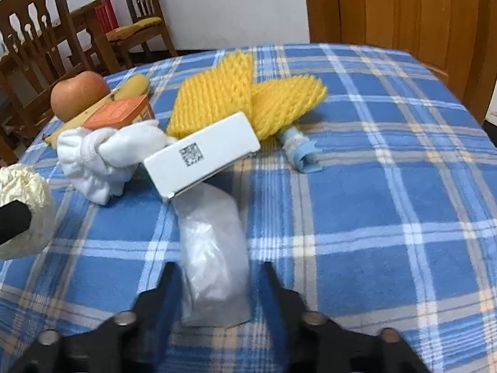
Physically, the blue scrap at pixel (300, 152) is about 3 cm in length.
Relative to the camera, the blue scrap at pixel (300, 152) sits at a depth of 15 cm.
